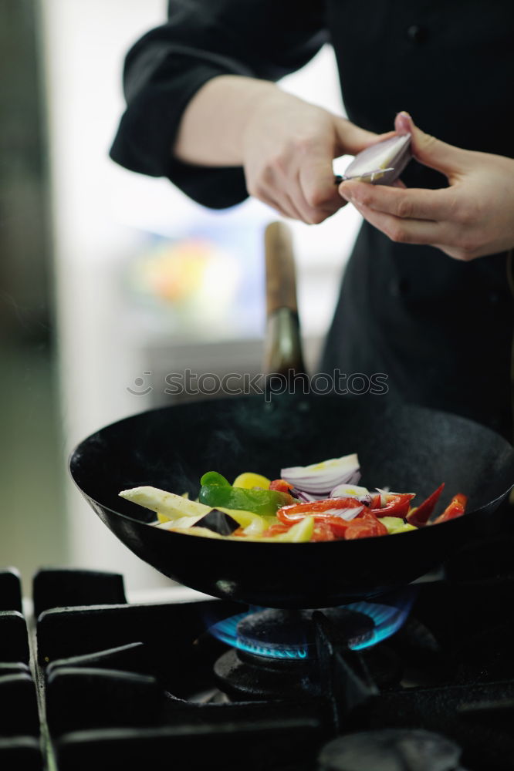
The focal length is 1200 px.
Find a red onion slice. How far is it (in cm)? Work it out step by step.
Pixel: (323, 475)
Opposite edges: (282, 478), (358, 469)
Size in pixels = sqrt((358 - 282)^2 + (478 - 469)^2) = 77 px
Real size ≈ 5.9 cm
Distance = focal length * real size / size in pixels = 1200 * 5.9 / 77 = 91.9 cm
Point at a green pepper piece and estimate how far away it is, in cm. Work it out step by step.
Pixel: (244, 499)
Opposite edges: (200, 493), (293, 502)
Size in pixels = sqrt((293 - 200)^2 + (502 - 493)^2) = 93 px
Real size ≈ 6.7 cm
Distance = focal length * real size / size in pixels = 1200 * 6.7 / 93 = 86.5 cm
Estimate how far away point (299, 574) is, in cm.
74.1
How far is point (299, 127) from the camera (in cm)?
93.6
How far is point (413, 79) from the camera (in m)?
1.077
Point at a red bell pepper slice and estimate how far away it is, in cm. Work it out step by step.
Pixel: (316, 510)
Opposite edges: (276, 515), (361, 503)
Size in pixels = sqrt((361 - 276)^2 + (515 - 503)^2) = 86 px
Real size ≈ 6.1 cm
Distance = focal length * real size / size in pixels = 1200 * 6.1 / 86 = 85.1 cm
